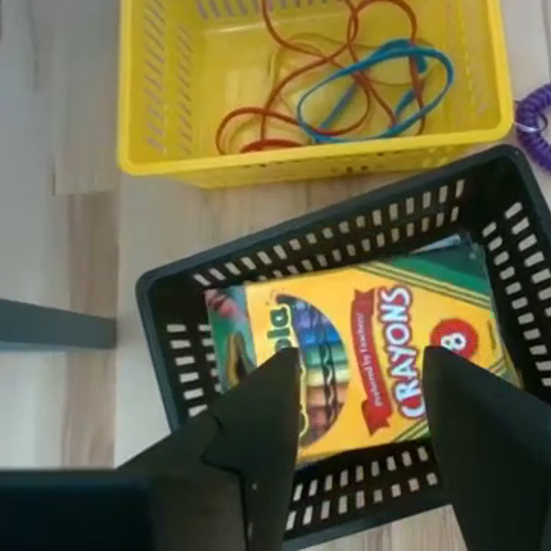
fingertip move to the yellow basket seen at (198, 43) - Left: 75 millimeters, up: 83 millimeters, forward: 185 millimeters.
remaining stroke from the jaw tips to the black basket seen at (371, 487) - 53 millimeters.
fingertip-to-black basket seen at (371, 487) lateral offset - Right: 9 millimeters.
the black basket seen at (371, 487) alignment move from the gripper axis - Right: 9 millimeters, down: 83 millimeters.
